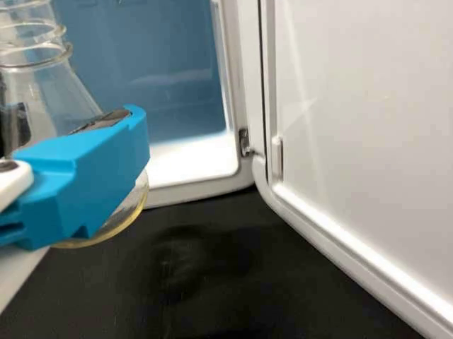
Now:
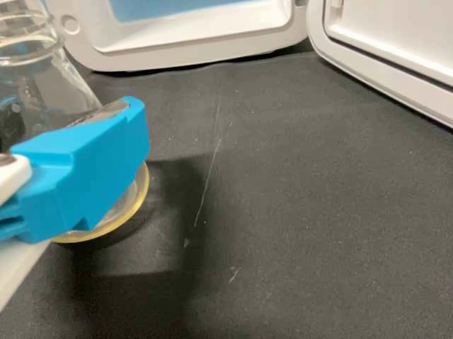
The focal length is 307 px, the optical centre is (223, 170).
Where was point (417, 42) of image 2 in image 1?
[350, 229]
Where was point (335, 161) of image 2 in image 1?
out of view
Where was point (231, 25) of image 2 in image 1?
[184, 170]
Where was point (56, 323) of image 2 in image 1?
out of view
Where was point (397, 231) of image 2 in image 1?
out of view
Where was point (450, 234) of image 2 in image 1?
out of view
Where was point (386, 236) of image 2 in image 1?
out of view
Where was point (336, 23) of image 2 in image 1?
[278, 183]
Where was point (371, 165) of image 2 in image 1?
out of view
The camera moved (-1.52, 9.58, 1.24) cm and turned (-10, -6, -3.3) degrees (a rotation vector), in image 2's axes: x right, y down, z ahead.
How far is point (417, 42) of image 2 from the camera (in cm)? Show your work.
In image 1: (350, 229)
Lens distortion: small
Corrected for the turn = (350, 229) rotated by (10, 6, 3.3) degrees = (384, 185)
Parallax in y = 185 - 42 = 143 px
Pixels from centre = 185 - 170 = 15 px
Depth = (focal length × move down - pixels from centre × move ahead) / parallax = (307 × 9.58 - 15 × 1.24) / 143 = (2941.06 - 18.6) / 143 = 2922.46 / 143 = 20.4 cm
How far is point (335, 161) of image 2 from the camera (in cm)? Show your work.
In image 1: out of view, so can't triangulate
Depth ≈ 21.5 cm
